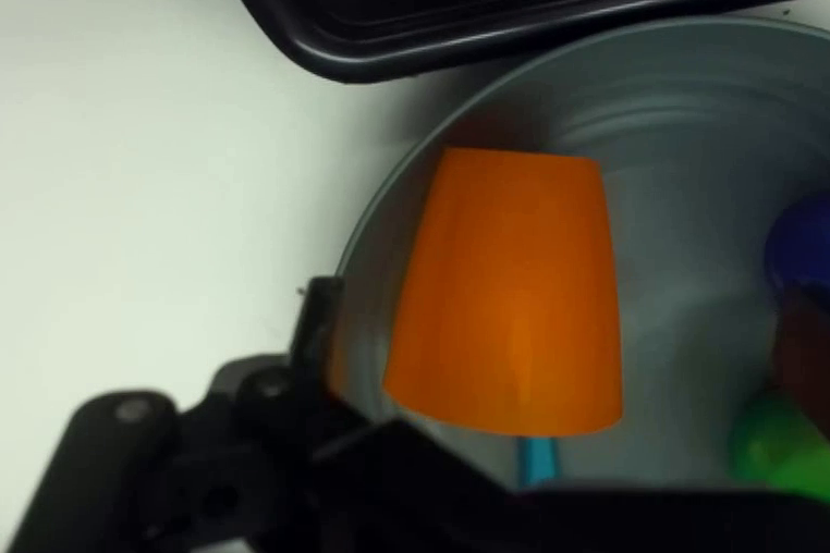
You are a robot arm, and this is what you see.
(1) Depth to the orange cup, please. (Unit: inches)
Solution: 9.1
(2) Work out whether the black tray or the teal handle is the more distant one.
Solution: teal handle
(3) How wide do my fingers need to spread to hold the orange cup? (Unit: inches)
Solution: 2.6
(4) How much distance lies between the grey plate at pixel (705, 134) and the orange cup at pixel (514, 287), point to point? (Unit: inches)
Solution: 4.0
